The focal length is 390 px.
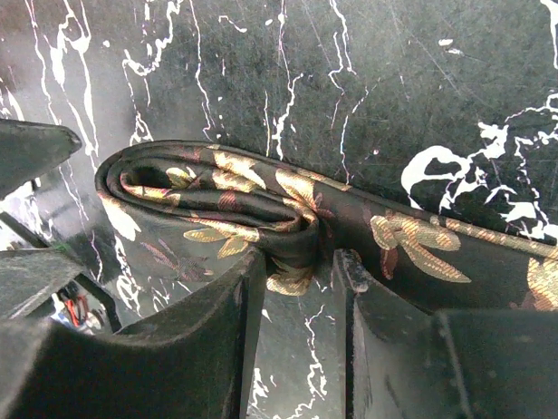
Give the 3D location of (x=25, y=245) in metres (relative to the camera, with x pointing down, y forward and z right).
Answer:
(0.036, 0.420, -0.254)

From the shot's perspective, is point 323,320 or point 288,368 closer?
point 323,320

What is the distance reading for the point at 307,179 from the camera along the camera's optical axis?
0.460 feet

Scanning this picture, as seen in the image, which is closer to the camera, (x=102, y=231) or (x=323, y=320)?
(x=323, y=320)

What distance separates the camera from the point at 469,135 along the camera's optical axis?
0.341 ft

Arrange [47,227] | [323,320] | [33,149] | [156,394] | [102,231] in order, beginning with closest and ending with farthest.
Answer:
1. [156,394]
2. [323,320]
3. [33,149]
4. [102,231]
5. [47,227]

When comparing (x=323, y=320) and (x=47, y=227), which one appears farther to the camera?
(x=47, y=227)

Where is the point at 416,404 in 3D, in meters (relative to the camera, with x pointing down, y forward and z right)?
(0.024, 0.047, 0.017)

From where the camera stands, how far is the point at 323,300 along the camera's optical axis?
0.17 metres

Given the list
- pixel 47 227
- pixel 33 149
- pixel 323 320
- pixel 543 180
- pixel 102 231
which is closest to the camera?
pixel 543 180

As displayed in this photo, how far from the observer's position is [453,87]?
0.333ft

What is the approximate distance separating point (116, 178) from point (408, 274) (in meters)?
0.11

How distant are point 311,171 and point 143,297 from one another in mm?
207

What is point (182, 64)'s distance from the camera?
166mm

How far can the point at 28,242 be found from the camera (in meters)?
0.41

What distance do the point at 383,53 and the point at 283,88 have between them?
0.04 m

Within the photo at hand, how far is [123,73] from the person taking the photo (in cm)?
19.4

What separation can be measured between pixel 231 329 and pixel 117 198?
0.264 ft

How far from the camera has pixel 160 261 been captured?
156 millimetres

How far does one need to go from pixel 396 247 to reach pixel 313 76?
0.201 feet

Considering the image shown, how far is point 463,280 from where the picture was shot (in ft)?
0.35

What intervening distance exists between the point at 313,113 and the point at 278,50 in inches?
0.95

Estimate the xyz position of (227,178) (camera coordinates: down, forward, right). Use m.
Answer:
(-0.012, 0.155, -0.019)
